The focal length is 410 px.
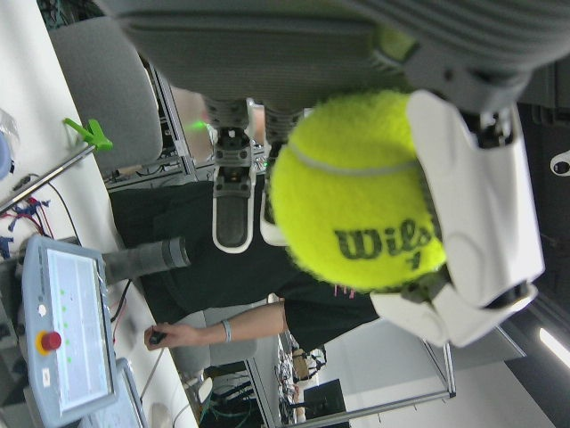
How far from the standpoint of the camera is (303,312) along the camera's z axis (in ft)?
4.246

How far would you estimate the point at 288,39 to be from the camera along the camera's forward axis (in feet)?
0.284

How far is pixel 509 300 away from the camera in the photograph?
0.119 meters

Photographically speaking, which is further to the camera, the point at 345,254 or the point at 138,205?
the point at 138,205

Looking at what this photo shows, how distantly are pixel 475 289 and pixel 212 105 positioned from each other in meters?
0.121

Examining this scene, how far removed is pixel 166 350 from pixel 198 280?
27.0 centimetres

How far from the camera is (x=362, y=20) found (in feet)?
0.270

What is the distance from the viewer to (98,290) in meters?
0.811

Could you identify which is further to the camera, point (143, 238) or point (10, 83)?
point (143, 238)

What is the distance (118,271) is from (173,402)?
51.5 cm

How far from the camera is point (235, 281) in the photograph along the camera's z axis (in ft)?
3.993

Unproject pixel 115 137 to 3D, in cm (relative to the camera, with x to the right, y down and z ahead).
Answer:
(-53.2, -23.1, 128.0)

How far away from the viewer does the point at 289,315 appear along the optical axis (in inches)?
51.46

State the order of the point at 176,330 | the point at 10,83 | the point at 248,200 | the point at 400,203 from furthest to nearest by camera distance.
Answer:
the point at 176,330
the point at 10,83
the point at 248,200
the point at 400,203

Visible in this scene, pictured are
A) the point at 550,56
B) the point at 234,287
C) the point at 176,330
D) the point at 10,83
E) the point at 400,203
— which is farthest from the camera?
the point at 234,287

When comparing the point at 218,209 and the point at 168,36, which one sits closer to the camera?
the point at 168,36

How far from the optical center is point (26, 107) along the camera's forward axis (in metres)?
0.838

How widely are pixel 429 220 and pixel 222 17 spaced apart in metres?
0.089

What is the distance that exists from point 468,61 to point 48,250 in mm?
751

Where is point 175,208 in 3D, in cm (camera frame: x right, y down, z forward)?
(-31.6, -1.2, 117.0)

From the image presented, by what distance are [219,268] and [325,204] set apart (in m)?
1.096

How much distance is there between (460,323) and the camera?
12.0 cm

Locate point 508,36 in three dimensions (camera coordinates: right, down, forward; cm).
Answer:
(3.6, -2.8, 6.6)
